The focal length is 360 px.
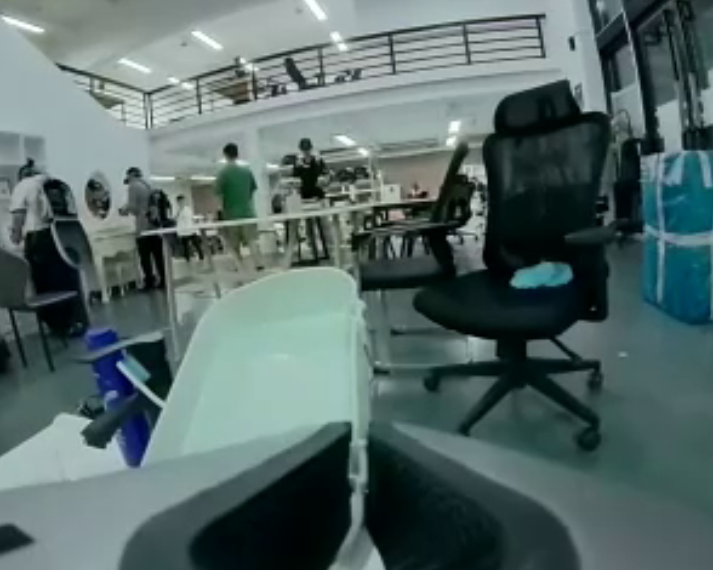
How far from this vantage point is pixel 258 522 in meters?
0.065

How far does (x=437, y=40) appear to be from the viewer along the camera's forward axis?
4737 mm

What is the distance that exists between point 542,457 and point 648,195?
163.7 cm

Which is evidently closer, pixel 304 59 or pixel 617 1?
pixel 617 1

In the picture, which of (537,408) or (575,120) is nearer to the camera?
(575,120)

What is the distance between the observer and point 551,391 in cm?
105.0

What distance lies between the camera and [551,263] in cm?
108.7

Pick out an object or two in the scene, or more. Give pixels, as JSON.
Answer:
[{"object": "pale cup", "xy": [229, 379]}]

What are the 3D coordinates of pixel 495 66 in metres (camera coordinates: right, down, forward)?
(2.011, -3.108, 4.477)

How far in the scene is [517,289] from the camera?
105.9 cm

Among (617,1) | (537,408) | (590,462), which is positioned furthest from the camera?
(617,1)

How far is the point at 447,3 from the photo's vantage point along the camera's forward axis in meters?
4.558

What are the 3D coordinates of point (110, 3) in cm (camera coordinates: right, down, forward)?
(-437.8, -474.7, 458.1)

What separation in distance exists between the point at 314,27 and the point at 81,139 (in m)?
4.111

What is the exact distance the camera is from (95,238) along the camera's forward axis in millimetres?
3402

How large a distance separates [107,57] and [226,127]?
3517mm

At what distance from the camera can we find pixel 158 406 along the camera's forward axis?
35.1 centimetres

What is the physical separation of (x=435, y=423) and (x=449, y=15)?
19.056 feet
